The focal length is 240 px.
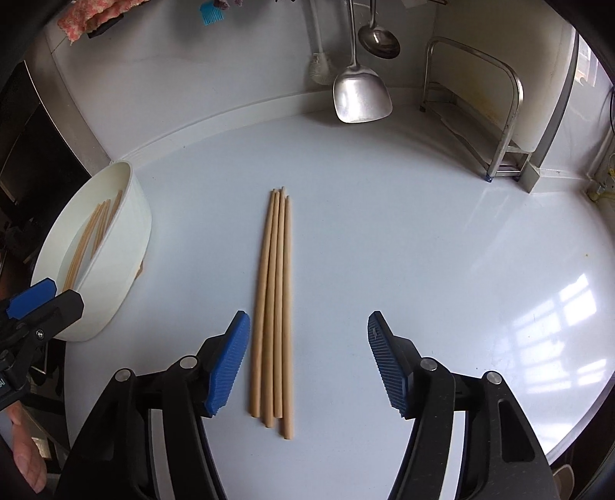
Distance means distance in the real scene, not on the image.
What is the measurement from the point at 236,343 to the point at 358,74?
375mm

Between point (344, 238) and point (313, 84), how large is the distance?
313mm

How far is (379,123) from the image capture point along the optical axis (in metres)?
0.33

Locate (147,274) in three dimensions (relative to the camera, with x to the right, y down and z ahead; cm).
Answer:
(-19.5, 1.5, 23.8)

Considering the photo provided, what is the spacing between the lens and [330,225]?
0.24 m

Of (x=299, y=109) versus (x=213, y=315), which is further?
(x=299, y=109)

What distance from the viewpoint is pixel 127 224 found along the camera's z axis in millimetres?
203

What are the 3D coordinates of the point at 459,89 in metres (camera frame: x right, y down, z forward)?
(0.242, -0.276, 0.245)

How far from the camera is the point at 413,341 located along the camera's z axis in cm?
17.0

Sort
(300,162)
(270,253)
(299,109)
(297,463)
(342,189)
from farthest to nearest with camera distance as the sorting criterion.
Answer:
(299,109) → (300,162) → (342,189) → (270,253) → (297,463)

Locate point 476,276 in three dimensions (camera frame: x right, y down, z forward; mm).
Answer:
(162, 14, 186)

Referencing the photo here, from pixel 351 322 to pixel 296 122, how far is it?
344 millimetres

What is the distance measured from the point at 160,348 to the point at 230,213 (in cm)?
17.0

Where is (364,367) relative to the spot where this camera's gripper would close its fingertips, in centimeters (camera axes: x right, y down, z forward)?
(4.2, 4.5, 3.6)

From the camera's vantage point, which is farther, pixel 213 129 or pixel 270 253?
pixel 213 129

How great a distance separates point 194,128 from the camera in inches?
14.22

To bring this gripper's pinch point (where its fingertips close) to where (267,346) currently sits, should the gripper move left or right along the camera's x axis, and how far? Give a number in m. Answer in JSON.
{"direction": "left", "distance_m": 0.034}

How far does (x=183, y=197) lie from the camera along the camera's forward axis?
0.30 m

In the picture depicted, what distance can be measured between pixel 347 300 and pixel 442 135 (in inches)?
12.78

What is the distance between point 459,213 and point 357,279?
14.7 cm

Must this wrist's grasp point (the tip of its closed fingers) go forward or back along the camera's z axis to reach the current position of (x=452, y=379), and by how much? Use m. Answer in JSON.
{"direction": "back", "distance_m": 0.066}

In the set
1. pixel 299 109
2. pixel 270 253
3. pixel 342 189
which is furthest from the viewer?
pixel 299 109

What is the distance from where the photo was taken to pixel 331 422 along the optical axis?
14.6 cm

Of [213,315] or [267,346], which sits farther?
[213,315]

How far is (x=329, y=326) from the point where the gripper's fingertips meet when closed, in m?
0.06

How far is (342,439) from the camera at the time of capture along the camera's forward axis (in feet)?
0.45

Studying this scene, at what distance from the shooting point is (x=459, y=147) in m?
0.29
